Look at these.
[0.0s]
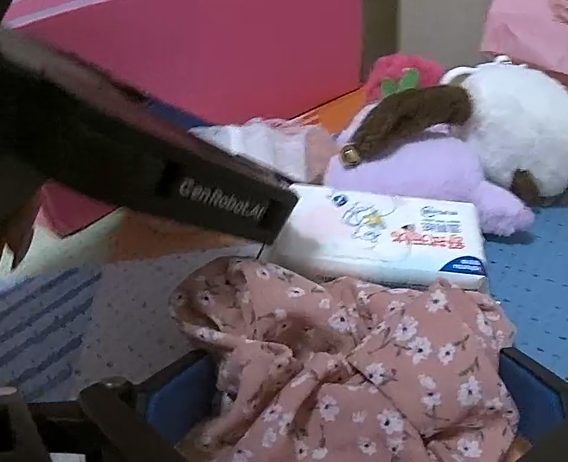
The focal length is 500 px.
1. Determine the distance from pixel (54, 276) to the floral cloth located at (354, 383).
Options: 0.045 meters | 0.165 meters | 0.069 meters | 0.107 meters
0.165 meters
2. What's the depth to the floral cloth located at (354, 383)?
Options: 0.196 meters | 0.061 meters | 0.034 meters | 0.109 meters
0.109 meters
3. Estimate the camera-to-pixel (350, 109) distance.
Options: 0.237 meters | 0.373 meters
0.373 meters
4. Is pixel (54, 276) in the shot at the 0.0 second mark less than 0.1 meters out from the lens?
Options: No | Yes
No
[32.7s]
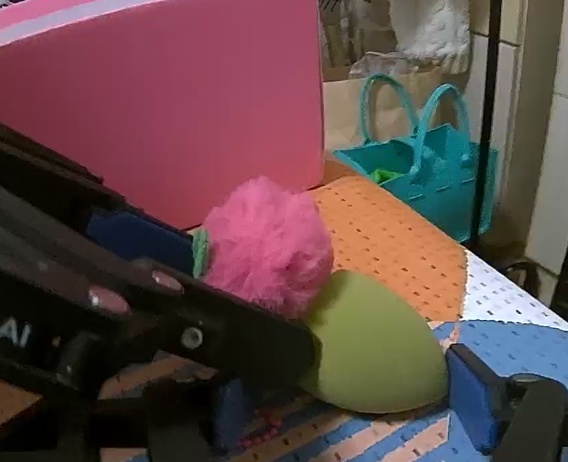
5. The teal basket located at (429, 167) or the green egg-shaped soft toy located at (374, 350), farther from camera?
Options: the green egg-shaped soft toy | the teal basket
the teal basket
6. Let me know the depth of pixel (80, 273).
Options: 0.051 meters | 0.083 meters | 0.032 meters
0.083 meters
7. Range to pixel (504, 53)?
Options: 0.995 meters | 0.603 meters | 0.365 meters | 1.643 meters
0.995 meters
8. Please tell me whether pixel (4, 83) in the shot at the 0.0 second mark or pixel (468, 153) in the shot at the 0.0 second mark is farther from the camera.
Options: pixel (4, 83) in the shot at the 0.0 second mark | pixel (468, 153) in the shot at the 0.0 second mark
pixel (468, 153) in the shot at the 0.0 second mark
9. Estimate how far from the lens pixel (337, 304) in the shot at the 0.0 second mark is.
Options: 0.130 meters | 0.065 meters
0.130 meters
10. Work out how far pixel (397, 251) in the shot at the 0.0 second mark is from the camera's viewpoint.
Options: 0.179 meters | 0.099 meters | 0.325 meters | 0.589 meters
0.179 meters
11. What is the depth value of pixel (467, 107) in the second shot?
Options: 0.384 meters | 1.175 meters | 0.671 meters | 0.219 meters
1.175 meters
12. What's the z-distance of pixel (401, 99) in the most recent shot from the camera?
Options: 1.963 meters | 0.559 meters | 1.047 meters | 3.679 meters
1.047 meters
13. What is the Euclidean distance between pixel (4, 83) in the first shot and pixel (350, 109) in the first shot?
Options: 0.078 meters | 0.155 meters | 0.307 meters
0.307 meters
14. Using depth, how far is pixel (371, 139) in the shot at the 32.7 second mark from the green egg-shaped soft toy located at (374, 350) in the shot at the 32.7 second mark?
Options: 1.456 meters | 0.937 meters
0.937 meters
